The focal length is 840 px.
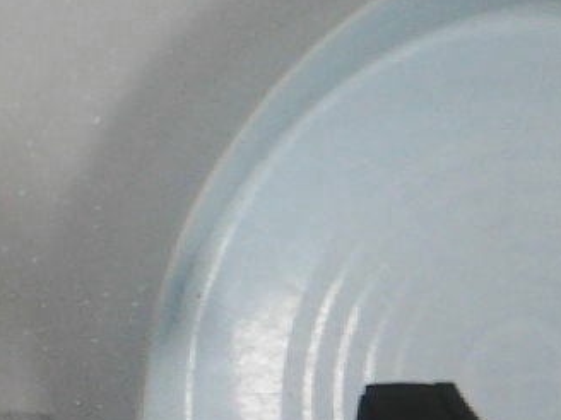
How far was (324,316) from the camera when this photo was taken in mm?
182

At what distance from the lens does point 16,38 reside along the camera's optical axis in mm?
153

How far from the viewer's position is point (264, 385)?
177 mm

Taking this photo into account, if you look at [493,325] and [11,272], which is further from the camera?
[493,325]

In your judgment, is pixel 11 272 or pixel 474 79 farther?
pixel 474 79

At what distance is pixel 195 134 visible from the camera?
0.552 feet

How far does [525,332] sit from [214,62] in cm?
9.8

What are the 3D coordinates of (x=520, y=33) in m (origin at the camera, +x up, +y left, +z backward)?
(0.039, -0.053, -0.196)

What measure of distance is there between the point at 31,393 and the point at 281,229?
0.061 m

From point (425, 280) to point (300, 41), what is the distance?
0.197ft

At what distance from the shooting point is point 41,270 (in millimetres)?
158

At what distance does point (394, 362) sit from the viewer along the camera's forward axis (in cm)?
19.0

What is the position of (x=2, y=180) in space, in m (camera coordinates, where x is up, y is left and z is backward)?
(0.006, 0.052, -0.154)

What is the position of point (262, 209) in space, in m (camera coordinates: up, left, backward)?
(0.000, 0.004, -0.175)

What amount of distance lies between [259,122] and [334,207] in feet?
0.082

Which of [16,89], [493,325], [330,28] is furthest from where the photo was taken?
[493,325]

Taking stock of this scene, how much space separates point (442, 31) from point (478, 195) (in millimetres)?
37

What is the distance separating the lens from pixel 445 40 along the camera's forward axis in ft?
0.620

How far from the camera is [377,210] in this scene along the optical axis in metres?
0.186

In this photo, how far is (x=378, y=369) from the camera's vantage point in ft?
0.618

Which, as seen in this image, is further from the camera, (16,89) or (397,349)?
(397,349)

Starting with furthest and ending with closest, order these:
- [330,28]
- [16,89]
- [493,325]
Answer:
[493,325], [330,28], [16,89]

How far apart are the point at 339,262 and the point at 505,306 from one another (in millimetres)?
44
